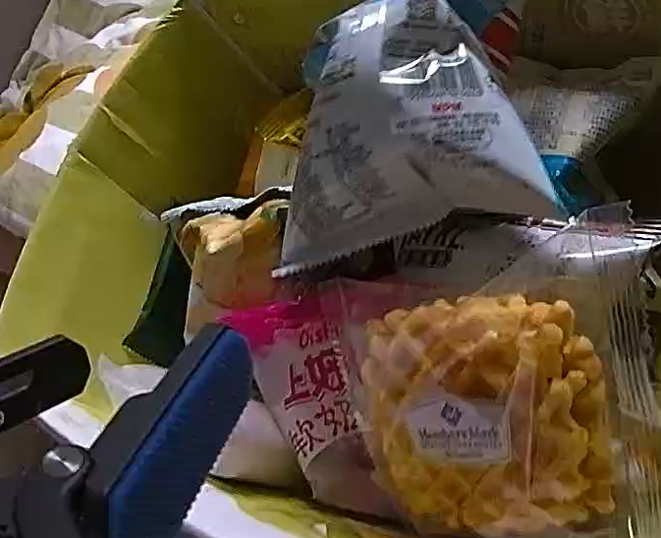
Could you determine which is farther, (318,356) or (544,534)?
(318,356)

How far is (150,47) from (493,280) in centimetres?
25.1

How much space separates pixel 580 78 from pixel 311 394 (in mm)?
177

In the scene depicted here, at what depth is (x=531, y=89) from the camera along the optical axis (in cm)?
24.0

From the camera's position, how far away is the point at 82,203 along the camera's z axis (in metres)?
0.323

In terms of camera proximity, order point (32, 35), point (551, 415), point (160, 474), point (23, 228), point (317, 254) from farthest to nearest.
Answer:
1. point (32, 35)
2. point (23, 228)
3. point (317, 254)
4. point (551, 415)
5. point (160, 474)

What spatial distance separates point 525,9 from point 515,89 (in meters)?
0.043

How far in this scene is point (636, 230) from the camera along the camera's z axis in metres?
0.182

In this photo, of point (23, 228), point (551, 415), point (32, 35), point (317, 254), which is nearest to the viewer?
point (551, 415)

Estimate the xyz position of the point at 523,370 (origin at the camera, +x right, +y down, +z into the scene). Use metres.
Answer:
(0.052, 0.029, 0.160)

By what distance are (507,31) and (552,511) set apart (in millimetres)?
176

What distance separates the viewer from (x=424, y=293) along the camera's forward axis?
0.630ft

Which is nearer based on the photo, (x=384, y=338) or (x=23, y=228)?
(x=384, y=338)

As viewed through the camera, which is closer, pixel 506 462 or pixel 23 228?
pixel 506 462

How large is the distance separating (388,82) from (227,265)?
0.114 m

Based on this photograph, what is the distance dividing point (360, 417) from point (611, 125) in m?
0.151

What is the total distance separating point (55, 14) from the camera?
3.488 ft

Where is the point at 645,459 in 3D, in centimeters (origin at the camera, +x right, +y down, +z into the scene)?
(9.0, 6.1, 15.8)

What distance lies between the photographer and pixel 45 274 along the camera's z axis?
12.20 inches

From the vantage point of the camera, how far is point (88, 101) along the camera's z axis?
2.638ft

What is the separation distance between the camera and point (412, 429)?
18.3cm

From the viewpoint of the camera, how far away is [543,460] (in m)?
0.161

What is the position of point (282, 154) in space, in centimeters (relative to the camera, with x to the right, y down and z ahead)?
(-2.6, -5.8, 31.1)
